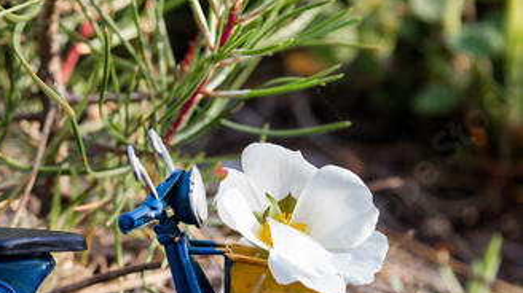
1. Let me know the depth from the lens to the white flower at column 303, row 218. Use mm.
294
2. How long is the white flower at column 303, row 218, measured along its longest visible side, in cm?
4.4
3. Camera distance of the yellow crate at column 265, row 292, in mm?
286
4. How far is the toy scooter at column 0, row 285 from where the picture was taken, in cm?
28.3
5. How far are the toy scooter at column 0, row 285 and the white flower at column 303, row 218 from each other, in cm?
7.6
